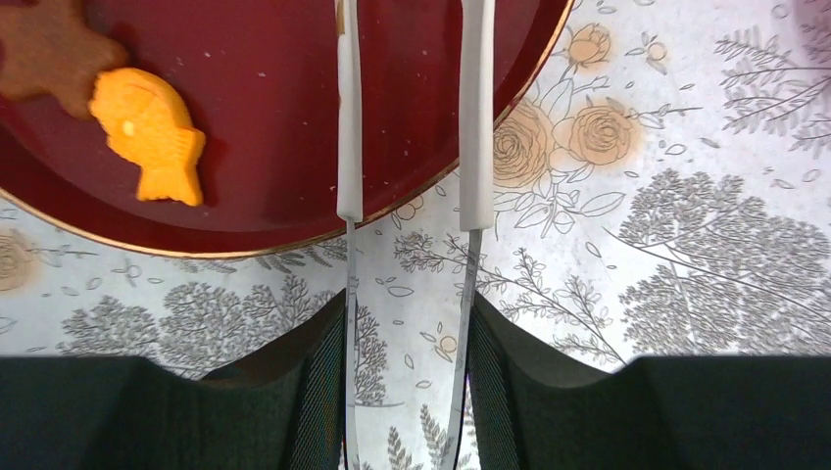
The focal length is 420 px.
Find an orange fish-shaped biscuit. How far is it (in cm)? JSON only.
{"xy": [136, 105], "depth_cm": 16.8}
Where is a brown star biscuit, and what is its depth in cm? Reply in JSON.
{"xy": [59, 53], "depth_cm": 17.0}
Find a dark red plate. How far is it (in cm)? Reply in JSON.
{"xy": [240, 53], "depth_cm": 18.6}
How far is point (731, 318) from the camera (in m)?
0.18
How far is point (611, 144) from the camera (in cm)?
18.5
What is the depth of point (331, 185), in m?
0.18
